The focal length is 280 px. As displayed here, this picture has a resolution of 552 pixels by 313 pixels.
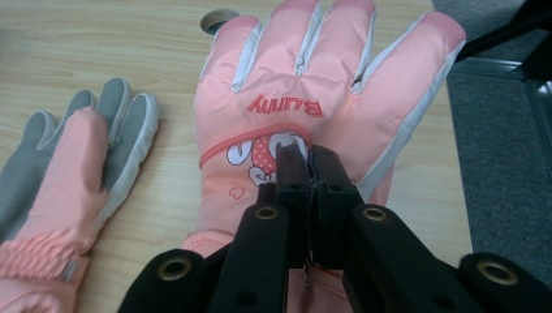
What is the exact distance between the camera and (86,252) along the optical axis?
21.1 cm

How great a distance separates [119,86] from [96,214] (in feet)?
0.399

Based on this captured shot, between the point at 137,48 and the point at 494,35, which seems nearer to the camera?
the point at 137,48

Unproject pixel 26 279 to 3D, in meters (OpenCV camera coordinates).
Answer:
(-0.146, 0.072, 0.165)

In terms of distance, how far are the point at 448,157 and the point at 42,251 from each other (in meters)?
0.303

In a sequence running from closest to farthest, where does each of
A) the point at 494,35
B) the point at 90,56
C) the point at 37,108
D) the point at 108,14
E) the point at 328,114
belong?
the point at 328,114 < the point at 37,108 < the point at 90,56 < the point at 108,14 < the point at 494,35

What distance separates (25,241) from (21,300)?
0.113 feet

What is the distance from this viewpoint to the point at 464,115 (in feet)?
3.222

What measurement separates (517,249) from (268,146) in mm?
959

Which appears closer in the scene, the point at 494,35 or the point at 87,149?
the point at 87,149

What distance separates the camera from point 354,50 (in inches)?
5.83

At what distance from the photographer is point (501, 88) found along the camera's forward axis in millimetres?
1034

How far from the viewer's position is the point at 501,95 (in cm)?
101.7

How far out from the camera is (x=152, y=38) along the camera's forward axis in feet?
1.082

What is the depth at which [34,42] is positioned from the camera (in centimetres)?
33.4

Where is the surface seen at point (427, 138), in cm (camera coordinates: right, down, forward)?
(13.4, -1.6, 24.6)

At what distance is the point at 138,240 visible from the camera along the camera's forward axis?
8.43 inches

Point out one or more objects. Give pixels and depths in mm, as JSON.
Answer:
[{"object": "ski glove", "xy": [313, 124], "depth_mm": 135}]
